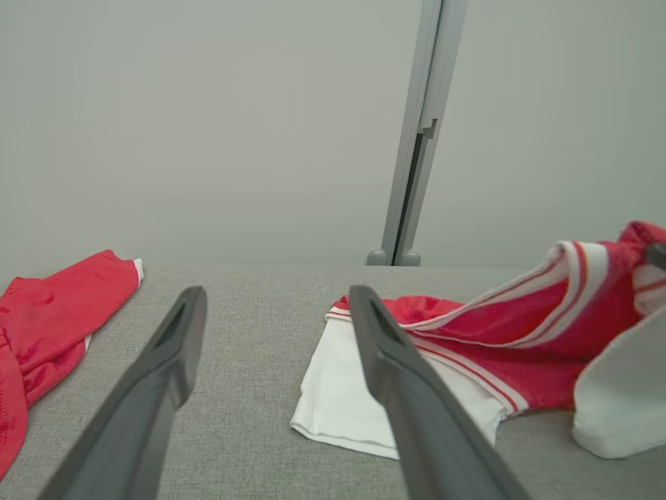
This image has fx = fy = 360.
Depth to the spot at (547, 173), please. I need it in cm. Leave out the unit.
74.9
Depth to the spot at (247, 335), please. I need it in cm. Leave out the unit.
28.9
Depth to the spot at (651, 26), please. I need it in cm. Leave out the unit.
65.7
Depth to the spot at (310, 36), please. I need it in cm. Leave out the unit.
60.1
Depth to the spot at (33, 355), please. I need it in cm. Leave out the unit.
22.2
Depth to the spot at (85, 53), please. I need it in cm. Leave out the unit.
54.9
